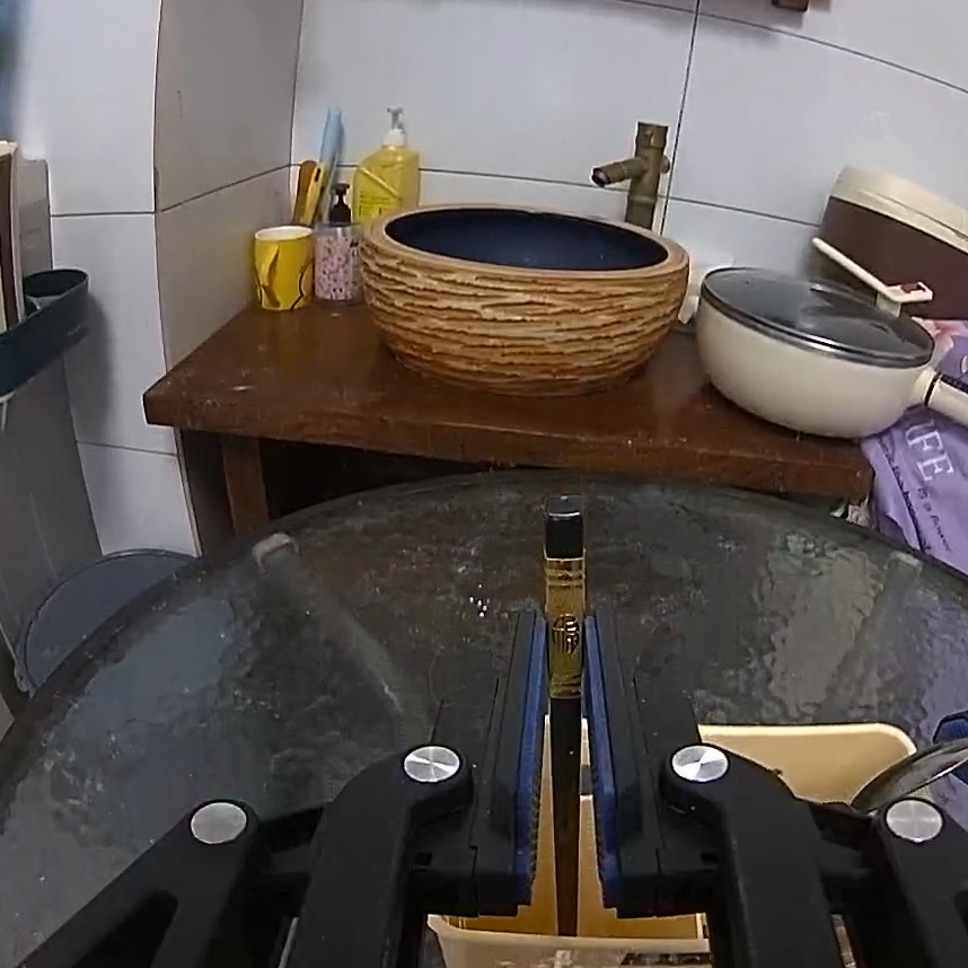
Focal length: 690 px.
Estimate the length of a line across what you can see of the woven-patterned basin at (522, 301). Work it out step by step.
Real size ≈ 33.3 cm
Edges: (365, 281), (674, 320)
Size in pixels = sqrt((674 - 365)^2 + (320 - 281)^2) = 311 px
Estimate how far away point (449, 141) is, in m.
0.96
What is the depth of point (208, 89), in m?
0.65
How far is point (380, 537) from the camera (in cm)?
50.2
